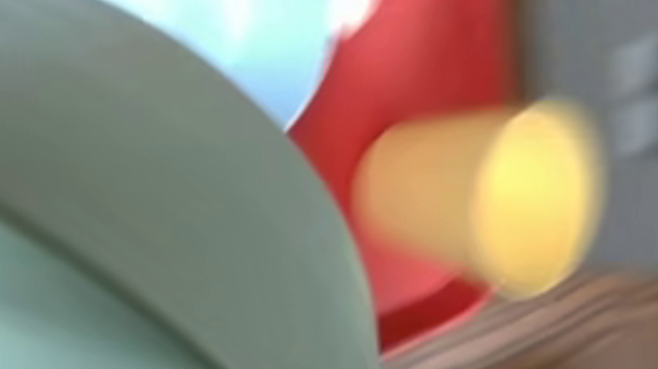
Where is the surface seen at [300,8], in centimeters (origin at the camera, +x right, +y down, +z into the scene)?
(-1.1, -7.0, 32.2)

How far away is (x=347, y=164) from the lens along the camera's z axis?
363mm

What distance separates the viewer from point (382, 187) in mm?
361

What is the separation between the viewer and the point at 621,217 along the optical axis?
0.44m

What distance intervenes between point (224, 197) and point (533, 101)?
0.39 m

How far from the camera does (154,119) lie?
0.07m

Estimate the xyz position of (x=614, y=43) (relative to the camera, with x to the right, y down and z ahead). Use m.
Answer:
(0.150, -0.074, 0.418)

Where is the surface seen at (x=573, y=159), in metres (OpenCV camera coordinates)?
(0.101, -0.010, 0.330)

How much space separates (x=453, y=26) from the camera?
1.282 feet

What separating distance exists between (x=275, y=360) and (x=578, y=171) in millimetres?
289

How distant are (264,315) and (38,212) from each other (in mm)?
19

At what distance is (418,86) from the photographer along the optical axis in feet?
1.25

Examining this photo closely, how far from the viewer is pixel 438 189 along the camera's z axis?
0.33 metres

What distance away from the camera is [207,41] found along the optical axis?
312 mm

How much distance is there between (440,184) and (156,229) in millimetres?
268

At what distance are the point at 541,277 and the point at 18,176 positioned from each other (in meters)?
0.29

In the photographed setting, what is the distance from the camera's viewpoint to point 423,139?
0.34m
